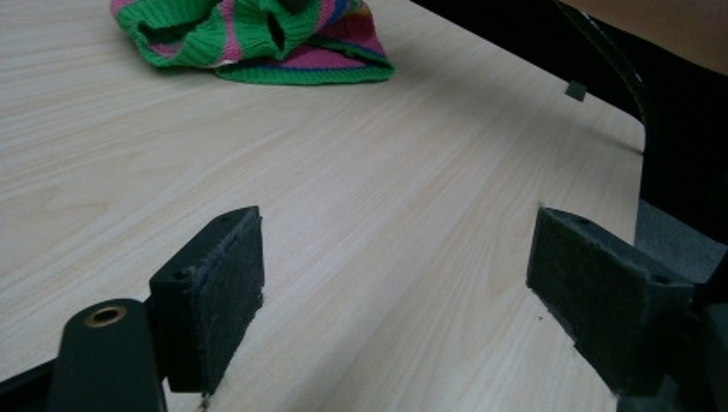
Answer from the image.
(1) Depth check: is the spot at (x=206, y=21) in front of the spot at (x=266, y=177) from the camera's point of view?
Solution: no
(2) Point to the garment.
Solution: (x=260, y=38)
